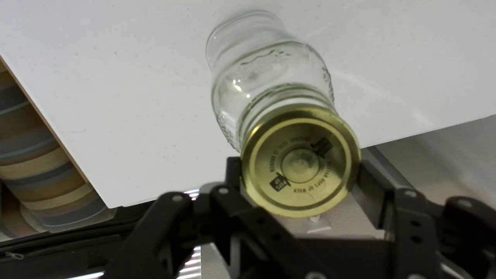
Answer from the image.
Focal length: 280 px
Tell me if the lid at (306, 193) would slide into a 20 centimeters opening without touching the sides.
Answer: yes
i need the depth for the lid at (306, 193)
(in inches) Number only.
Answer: 6.1
